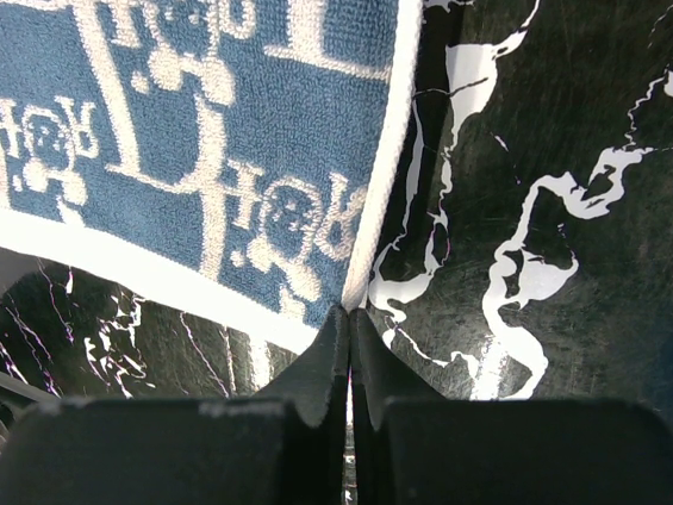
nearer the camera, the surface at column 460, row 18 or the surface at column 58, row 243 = The surface at column 460, row 18
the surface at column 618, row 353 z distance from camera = 13.8 cm
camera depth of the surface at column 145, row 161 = 17.0 cm
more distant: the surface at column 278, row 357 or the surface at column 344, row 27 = The surface at column 278, row 357
